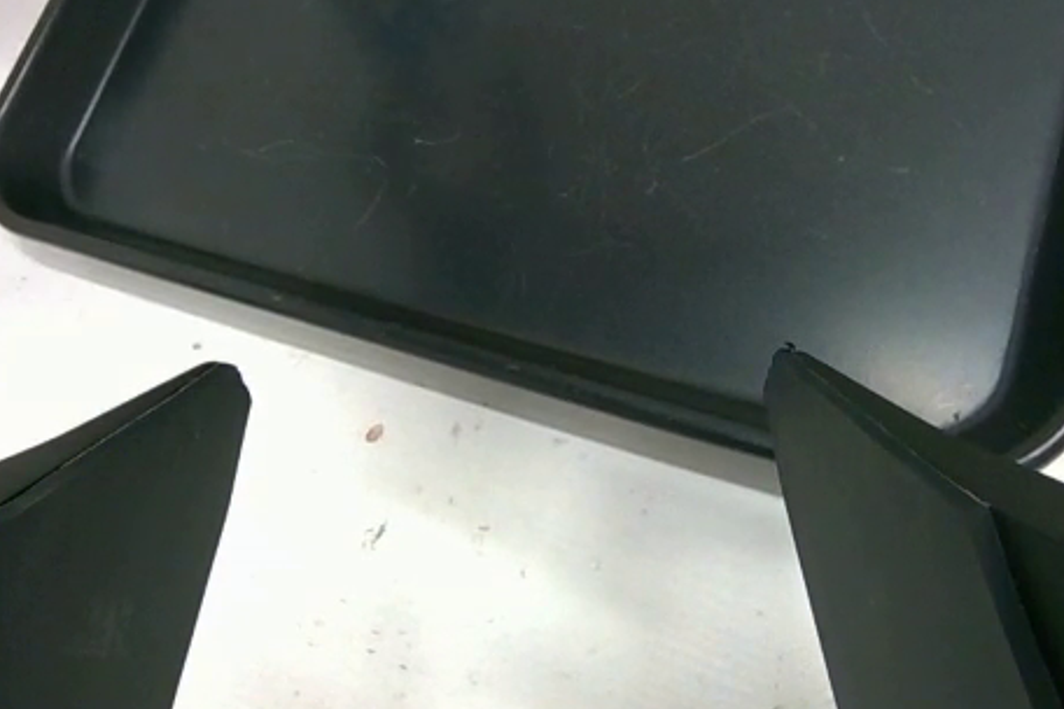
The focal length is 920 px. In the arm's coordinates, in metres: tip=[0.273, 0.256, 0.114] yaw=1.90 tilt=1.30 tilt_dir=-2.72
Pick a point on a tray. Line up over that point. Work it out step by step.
Tray: at (647, 40)
Spot straight below the gripper: (634, 479)
Gap right in the image ≈ 0.013 m
Gap up in the image ≈ 0.127 m
Image right, in the arm's axes = (cos(yaw), sin(yaw)) = (cos(1.90), sin(1.90)) = (-0.323, 0.946)
Image up, in the arm's axes = (-sin(yaw), cos(yaw)) = (-0.946, -0.323)
Move = gap right × image right + gap up × image up = 0.013 × (-0.323, 0.946) + 0.127 × (-0.946, -0.323) = (-0.124, -0.029) m
New position = tip + move = (0.273, 0.256) + (-0.124, -0.029) = (0.149, 0.227) m
Length of the move = √((-0.124)² + (-0.029)²) = 0.127 m
Lined up to begin with (within 0.02 m)? 0.127 ≥ 0.02, so no
